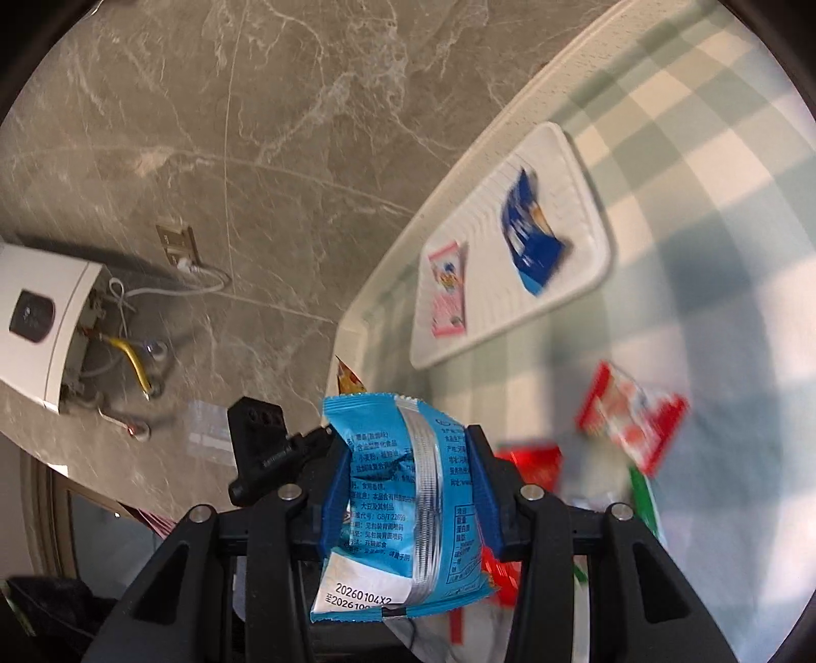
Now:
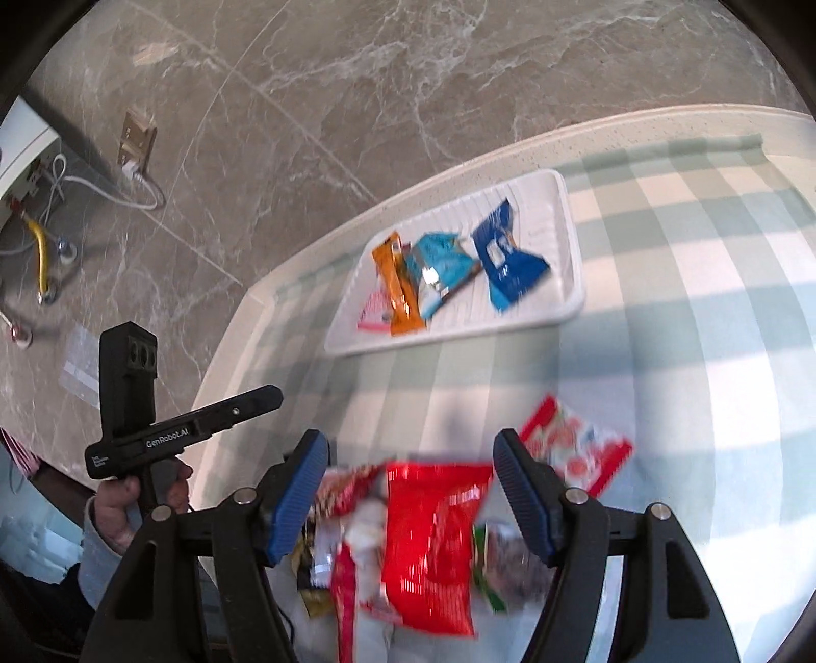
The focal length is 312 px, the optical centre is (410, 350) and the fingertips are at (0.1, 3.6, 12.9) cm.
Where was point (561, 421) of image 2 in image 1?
[614, 388]
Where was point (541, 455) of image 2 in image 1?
[602, 427]
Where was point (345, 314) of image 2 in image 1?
[421, 326]
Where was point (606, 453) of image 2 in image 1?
[660, 415]
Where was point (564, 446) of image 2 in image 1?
[619, 415]
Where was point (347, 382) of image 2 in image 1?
[440, 388]
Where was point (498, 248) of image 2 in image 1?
[516, 234]
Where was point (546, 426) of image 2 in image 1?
[603, 395]
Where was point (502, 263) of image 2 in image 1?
[522, 250]
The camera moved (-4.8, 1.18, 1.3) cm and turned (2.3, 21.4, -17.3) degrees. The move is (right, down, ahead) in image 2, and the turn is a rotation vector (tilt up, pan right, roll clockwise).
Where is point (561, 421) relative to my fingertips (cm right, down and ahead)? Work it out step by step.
Match in image 1: (614, 388)
Lens distortion: too large to triangulate
Estimated depth ~ 17.2 cm
Right of the camera ~ 9.3 cm
Down from the camera ~ 4.4 cm
From the fingertips = (right, down, depth) - fingertips = (9.3, 4.4, 17.2) - (0.1, 3.6, 12.9) = (9.2, 0.8, 4.3) cm
Between the fingers? no
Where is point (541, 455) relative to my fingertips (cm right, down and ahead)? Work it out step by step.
Match in image 1: (602, 427)
Lens distortion: too large to triangulate
Estimated depth ~ 16.9 cm
Right of the camera ~ 8.0 cm
Down from the camera ~ 6.3 cm
From the fingertips = (right, down, depth) - fingertips = (8.0, 6.3, 16.9) - (0.1, 3.6, 12.9) = (7.9, 2.7, 4.0) cm
Between the fingers? no
